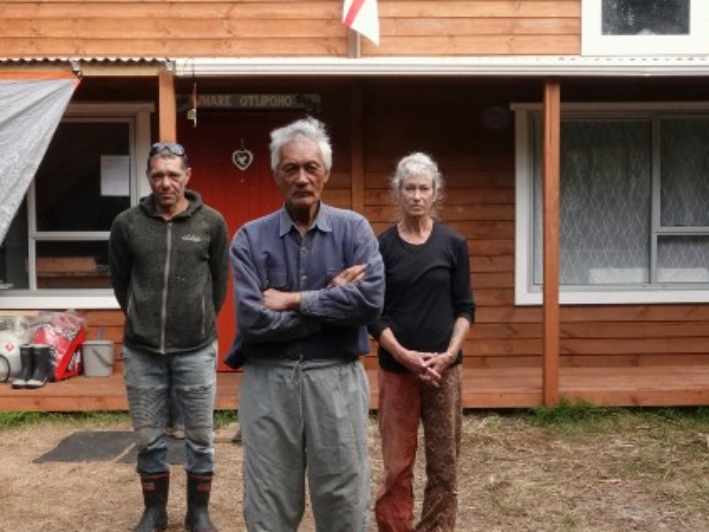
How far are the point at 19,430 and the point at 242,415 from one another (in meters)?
4.32

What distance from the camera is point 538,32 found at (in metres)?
8.46

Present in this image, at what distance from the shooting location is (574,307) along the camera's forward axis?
8.72 meters

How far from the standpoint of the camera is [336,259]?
3455mm

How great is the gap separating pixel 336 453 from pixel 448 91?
571 centimetres

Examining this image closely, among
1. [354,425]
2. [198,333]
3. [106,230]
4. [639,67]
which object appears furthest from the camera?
[106,230]

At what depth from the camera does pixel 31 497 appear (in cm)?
566

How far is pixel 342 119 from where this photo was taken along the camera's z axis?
28.3 ft

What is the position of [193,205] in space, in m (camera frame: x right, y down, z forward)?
(-0.73, -0.27, 4.86)

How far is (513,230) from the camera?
8.68 meters

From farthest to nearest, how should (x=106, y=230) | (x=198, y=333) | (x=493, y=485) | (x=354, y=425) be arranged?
1. (x=106, y=230)
2. (x=493, y=485)
3. (x=198, y=333)
4. (x=354, y=425)

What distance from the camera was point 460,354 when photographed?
4315mm

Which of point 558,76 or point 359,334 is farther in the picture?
point 558,76

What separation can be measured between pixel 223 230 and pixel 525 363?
438 cm

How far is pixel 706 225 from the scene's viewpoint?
8820mm

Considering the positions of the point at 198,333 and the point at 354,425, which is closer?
the point at 354,425

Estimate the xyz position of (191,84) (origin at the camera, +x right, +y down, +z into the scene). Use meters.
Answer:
(-1.23, -1.37, 8.07)

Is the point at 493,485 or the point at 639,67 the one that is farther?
the point at 639,67

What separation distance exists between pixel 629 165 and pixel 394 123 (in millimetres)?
1981

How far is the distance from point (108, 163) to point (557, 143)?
358 centimetres

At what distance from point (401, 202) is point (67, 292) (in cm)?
496

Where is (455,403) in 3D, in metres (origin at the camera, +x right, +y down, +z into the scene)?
(0.40, 0.55, 4.28)

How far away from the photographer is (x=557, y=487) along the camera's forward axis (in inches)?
232
